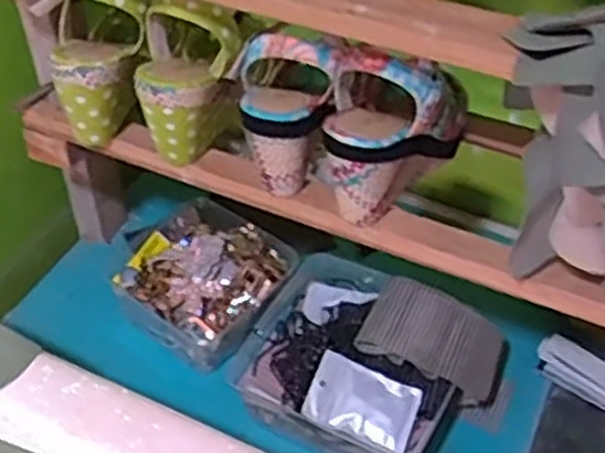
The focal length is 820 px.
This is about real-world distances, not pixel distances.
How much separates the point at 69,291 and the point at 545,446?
0.544 metres

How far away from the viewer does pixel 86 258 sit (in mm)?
970

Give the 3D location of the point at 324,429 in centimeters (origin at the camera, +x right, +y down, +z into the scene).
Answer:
(2.0, 18.4, 74.8)

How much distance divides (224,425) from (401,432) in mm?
182

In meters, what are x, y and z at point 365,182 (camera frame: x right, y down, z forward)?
(0.048, -0.034, 0.622)

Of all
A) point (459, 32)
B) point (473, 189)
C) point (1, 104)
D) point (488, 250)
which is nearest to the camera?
point (459, 32)

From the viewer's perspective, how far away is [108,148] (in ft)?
2.425

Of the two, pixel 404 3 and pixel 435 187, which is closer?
pixel 404 3

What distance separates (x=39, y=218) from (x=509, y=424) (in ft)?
1.917

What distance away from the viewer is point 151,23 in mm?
683

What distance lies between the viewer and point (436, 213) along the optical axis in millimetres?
1067

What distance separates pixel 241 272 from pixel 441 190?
1.052 feet

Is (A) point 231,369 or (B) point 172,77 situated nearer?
(B) point 172,77

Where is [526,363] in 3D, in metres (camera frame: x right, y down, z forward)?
(0.237, 0.145, 0.874)

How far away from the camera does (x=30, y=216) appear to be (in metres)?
0.967

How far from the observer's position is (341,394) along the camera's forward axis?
2.488 feet

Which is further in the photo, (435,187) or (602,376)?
(435,187)

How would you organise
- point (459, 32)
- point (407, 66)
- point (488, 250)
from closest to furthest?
point (459, 32) < point (407, 66) < point (488, 250)

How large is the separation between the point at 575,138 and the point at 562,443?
45.4 centimetres

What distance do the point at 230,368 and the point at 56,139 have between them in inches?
11.28

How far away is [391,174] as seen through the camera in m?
0.622

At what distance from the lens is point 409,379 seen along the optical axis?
30.26 inches

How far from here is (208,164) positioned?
71.9cm
